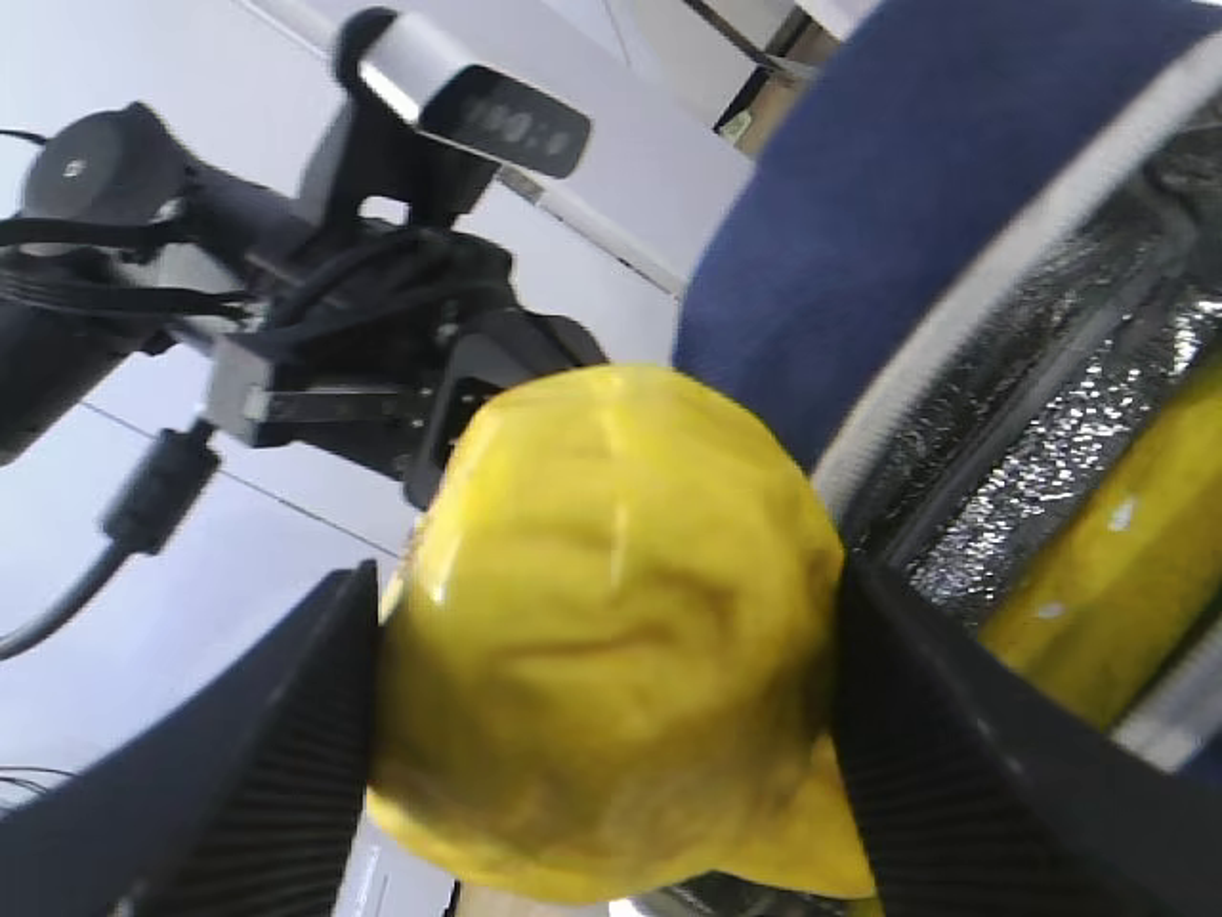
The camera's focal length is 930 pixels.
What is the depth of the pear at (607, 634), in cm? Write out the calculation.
True span ~ 5.2 cm
Endpoints: (393, 613), (830, 656)
Apparent span = sqrt((830 - 393)**2 + (656 - 613)**2) = 439 px
Distance from the camera = focal length * true span / apparent span = 930 * 5.2 / 439 = 11.0 cm
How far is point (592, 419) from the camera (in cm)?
11.1
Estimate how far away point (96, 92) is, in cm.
91.2
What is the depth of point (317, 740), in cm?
9.1
